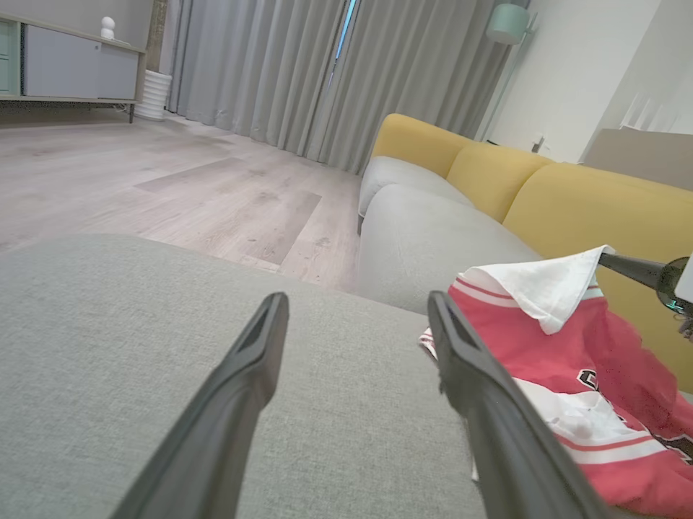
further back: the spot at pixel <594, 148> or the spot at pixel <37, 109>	The spot at pixel <37, 109>.
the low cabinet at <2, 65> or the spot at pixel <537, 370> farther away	The low cabinet at <2, 65>.
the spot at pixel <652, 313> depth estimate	0.74m.
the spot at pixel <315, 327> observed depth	0.33m.
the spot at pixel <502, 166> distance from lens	1.79m.
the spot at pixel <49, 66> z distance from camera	1.73m.
